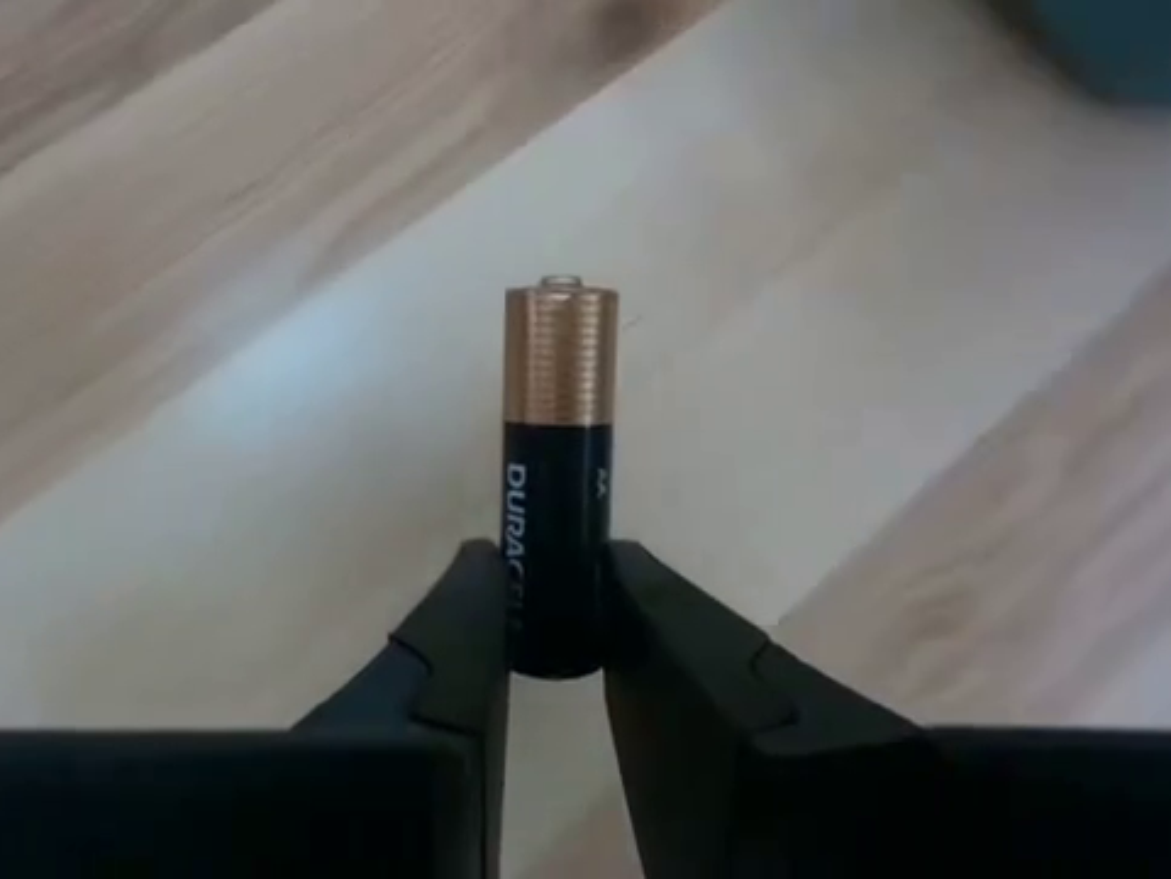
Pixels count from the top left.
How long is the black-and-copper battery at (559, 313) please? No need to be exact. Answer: 5 cm end to end.
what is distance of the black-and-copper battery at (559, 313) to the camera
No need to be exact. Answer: It's 9 cm away.
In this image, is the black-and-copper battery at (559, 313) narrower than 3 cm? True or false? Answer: True.
